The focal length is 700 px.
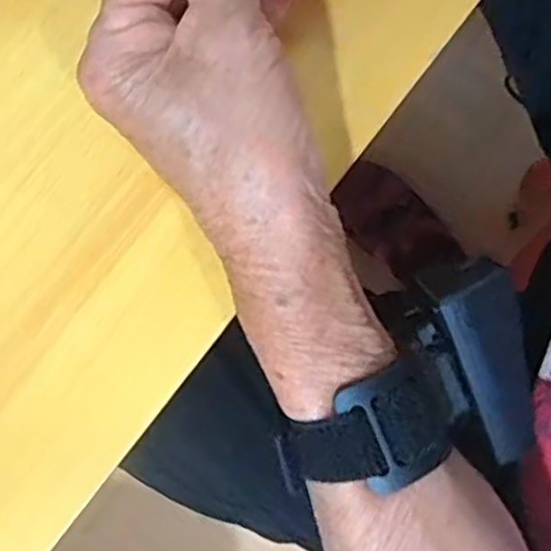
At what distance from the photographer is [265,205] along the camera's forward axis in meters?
0.21

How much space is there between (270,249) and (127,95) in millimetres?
65

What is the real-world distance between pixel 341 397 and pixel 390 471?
0.03 m

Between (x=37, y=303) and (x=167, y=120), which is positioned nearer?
(x=167, y=120)

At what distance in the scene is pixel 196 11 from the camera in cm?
21.6

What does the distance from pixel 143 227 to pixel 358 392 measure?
103 millimetres

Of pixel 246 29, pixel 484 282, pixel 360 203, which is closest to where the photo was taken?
pixel 246 29

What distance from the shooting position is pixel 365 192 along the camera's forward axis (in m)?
0.73

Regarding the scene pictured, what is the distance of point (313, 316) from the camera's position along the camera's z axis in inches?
8.68

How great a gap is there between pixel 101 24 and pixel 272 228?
8.5 cm

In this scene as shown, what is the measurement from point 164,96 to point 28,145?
90mm

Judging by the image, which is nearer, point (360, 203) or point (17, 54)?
point (17, 54)

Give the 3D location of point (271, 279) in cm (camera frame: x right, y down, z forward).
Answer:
(-0.1, 0.1, 21.7)

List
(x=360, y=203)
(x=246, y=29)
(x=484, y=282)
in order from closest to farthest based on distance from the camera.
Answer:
(x=246, y=29) < (x=484, y=282) < (x=360, y=203)

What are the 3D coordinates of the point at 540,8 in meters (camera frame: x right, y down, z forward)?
(0.165, -0.167, 0.424)

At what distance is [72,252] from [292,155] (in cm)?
10.4

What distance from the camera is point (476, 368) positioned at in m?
0.25

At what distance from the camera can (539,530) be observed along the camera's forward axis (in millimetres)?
302

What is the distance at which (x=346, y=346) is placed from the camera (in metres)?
0.23

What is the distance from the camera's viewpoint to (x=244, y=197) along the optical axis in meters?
0.21

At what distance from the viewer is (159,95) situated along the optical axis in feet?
0.68

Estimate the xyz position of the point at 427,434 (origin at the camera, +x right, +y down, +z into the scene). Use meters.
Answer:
(0.048, 0.050, 0.231)

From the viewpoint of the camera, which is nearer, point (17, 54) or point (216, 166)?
point (216, 166)
